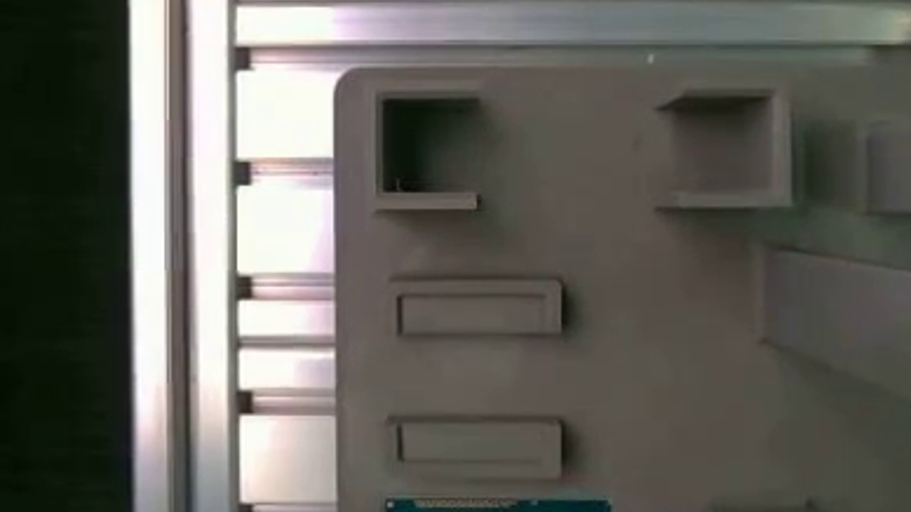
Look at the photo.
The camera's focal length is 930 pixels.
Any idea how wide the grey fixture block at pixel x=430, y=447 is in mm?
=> 19mm.
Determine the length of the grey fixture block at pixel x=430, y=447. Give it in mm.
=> 56mm.
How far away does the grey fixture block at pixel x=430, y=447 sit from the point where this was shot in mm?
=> 308mm.
